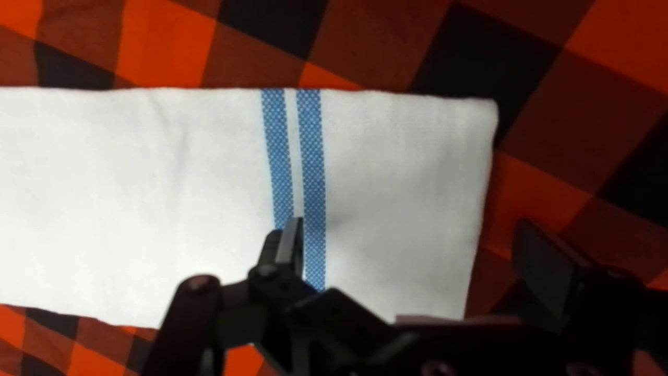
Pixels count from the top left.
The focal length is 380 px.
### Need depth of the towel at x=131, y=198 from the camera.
197 mm

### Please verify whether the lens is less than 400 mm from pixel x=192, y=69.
yes

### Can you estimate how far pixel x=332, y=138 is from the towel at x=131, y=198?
113 mm

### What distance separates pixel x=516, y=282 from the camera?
168 mm

